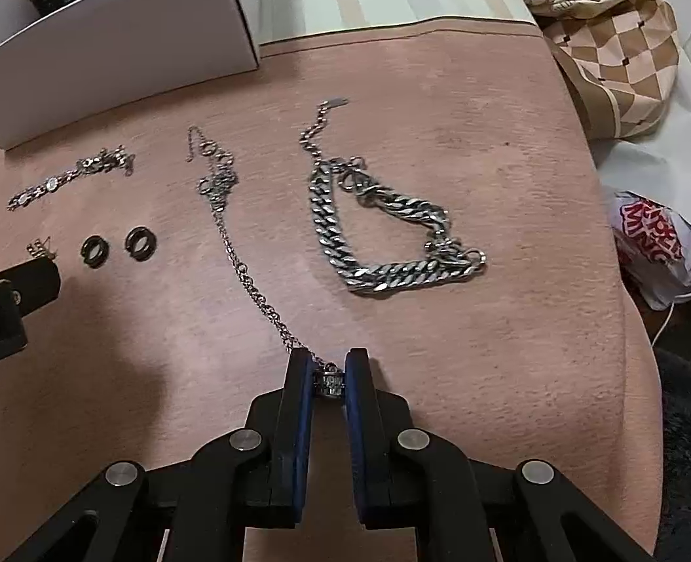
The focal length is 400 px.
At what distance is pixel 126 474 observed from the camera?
62 millimetres

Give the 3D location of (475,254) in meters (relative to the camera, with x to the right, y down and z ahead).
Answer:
(0.046, -0.009, 0.139)

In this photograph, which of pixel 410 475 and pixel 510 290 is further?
pixel 510 290

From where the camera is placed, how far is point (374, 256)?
0.461 feet

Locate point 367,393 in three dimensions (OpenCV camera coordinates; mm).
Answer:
(5, 27, 96)

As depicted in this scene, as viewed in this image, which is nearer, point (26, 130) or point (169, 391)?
point (169, 391)

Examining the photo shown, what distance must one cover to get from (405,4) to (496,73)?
0.068m

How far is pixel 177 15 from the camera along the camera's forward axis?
0.132m

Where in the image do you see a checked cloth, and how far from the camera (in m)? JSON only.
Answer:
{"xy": [612, 34], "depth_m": 0.438}

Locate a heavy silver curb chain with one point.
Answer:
(384, 231)

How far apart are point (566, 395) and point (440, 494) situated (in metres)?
0.085

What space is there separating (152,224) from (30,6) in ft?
0.735

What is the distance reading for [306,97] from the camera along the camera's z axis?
16.4cm

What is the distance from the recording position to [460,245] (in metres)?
0.139

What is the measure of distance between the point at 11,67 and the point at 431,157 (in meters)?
0.204

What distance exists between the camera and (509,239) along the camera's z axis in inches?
5.50

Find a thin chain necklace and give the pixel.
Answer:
(238, 263)

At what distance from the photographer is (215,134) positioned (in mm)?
162

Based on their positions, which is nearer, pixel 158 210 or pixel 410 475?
pixel 410 475

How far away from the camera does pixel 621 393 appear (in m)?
0.120

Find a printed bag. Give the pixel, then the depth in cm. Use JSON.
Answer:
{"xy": [658, 239], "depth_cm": 40.4}
